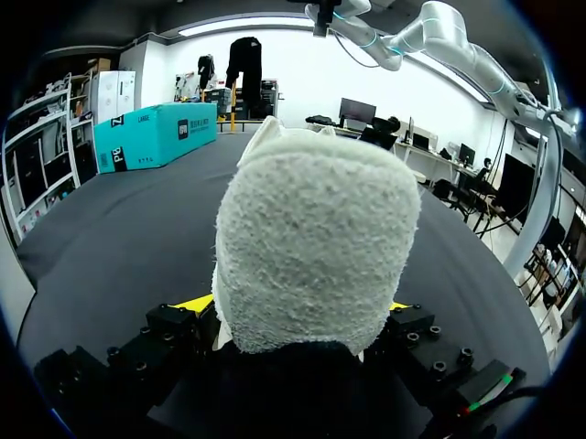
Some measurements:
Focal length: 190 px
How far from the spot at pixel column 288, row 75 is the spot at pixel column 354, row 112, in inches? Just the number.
47.7
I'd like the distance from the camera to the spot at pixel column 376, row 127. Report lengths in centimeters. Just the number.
185.3
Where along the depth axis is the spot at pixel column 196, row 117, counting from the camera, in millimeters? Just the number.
493
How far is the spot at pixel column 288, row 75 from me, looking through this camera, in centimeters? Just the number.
239.1
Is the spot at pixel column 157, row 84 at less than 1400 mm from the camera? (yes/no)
no
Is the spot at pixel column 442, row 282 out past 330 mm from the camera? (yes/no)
no
